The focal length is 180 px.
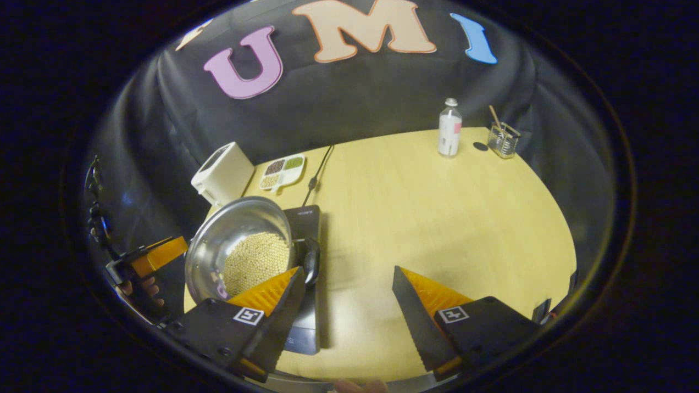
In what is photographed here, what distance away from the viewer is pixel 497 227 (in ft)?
0.899

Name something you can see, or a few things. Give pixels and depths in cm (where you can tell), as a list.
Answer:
- black induction cooktop (308, 218): 34.4 cm
- yellow table (436, 218): 33.7 cm
- pot (236, 237): 32.3 cm
- small clear bottle (450, 128)

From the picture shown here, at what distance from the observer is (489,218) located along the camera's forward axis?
29.5 cm

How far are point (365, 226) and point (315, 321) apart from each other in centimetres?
23.5

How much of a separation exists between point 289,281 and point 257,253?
0.238 meters

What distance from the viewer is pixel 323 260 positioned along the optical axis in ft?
1.086

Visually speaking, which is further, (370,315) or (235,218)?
(235,218)

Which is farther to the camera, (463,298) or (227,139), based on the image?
(227,139)

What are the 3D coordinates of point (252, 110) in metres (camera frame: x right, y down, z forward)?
(-0.310, -0.318, 0.441)

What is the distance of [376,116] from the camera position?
1.731 ft

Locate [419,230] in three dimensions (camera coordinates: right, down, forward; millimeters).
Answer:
(141, 78, 328)

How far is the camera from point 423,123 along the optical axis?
0.551m

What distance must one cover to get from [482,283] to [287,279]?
0.326 meters

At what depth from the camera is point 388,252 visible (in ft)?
1.028

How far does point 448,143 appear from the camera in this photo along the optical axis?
41.1 cm

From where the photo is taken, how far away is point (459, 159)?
438mm

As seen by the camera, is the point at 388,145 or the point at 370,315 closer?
the point at 370,315

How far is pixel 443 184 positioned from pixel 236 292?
53.6cm
